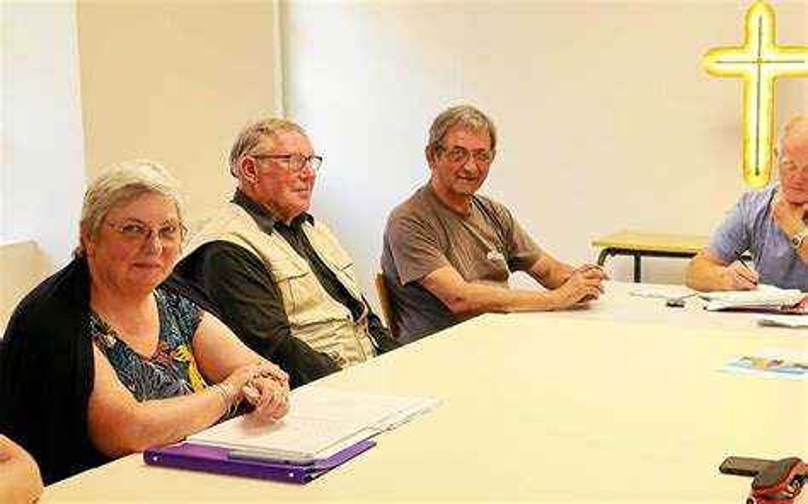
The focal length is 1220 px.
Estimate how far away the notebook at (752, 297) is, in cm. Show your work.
Edge pixels: (699, 296), (806, 294)
Real size ≈ 29.2 cm
Apparent size = √((806 - 699)² + (296 - 294)²) = 107 px
Distance from the camera = focal length × real size / apparent size = 1220 × 29.2 / 107 = 332.9 cm
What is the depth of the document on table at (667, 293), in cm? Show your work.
Edge pixels: (631, 290), (696, 294)
Real size ≈ 20.0 cm
Apparent size = √((696 - 631)² + (294 - 290)²) = 65 px
Distance from the camera = focal length × real size / apparent size = 1220 × 20.0 / 65 = 375.4 cm
